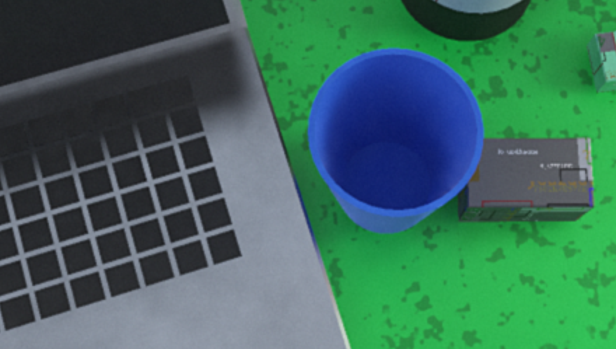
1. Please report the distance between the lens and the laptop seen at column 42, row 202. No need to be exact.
48 cm
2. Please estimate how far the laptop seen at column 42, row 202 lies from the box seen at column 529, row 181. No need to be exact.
27 cm
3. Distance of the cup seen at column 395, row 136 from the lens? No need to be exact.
49 cm
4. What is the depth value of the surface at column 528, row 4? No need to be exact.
51 cm
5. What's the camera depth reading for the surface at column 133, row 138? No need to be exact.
49 cm
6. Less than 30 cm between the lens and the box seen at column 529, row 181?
No
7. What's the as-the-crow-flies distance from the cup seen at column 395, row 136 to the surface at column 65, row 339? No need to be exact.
21 cm
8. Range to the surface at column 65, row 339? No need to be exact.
47 cm
